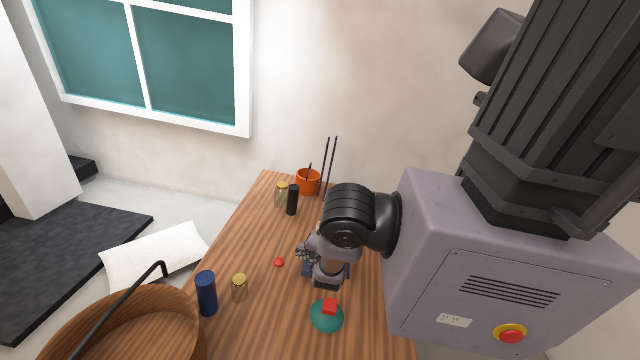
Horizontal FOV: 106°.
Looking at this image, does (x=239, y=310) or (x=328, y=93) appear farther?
(x=328, y=93)

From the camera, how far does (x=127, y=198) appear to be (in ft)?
8.53

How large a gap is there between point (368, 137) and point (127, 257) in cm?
218.7

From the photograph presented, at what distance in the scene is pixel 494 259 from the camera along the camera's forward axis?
309 mm

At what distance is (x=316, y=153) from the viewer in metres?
2.36

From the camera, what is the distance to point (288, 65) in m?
1.99

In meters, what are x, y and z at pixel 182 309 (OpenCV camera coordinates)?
(-0.538, 0.506, 0.946)

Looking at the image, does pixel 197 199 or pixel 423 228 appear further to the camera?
pixel 197 199

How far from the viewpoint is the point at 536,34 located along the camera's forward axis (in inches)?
11.13

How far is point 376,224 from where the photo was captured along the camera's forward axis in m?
0.41

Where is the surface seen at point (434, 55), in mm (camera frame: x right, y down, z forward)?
(864, -940, 1827)

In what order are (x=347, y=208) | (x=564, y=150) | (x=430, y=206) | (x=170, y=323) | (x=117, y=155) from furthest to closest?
(x=117, y=155), (x=170, y=323), (x=347, y=208), (x=430, y=206), (x=564, y=150)

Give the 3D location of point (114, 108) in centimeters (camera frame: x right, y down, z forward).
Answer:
(-194.6, -67.7, 229.2)

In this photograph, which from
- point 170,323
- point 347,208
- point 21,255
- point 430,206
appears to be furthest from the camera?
point 21,255

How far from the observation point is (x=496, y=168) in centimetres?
31.7

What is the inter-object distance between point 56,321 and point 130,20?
7.236 ft

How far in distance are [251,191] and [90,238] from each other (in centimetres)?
152.4

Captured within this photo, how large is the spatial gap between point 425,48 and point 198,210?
2606mm

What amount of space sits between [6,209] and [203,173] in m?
1.53

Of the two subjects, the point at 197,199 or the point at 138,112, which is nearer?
the point at 138,112

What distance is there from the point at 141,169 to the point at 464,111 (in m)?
3.32

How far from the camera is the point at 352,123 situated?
2167 mm

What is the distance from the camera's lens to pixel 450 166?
2.26 m
